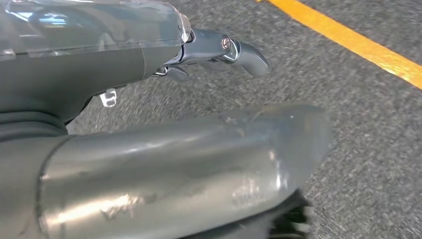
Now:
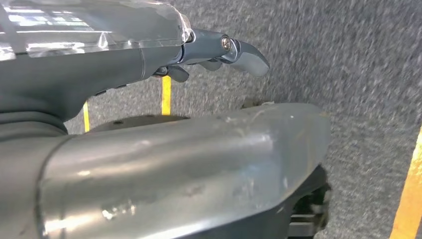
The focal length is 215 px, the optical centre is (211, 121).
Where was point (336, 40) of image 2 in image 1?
[279, 77]
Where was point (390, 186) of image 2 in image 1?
[334, 199]
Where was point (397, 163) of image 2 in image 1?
[336, 178]
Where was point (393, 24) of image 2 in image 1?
[319, 66]
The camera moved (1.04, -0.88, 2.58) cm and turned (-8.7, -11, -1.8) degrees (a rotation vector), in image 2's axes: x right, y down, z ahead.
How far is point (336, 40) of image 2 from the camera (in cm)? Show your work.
Same point in image 1: (279, 77)
Lens distortion: small
Without the rotation = (279, 77) rotated by (8.7, 11, 1.8) degrees = (335, 39)
Parallax in x = 335 - 336 = -1 px, too small to triangulate
Depth by eye ≈ 37.7 cm
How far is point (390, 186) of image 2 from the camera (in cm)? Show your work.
Same point in image 1: (334, 199)
Lens distortion: small
Without the rotation = (334, 199) rotated by (8.7, 11, 1.8) degrees = (386, 177)
Parallax in y = 177 - 186 = -9 px, too small to triangulate
Depth by eye ≈ 38.3 cm
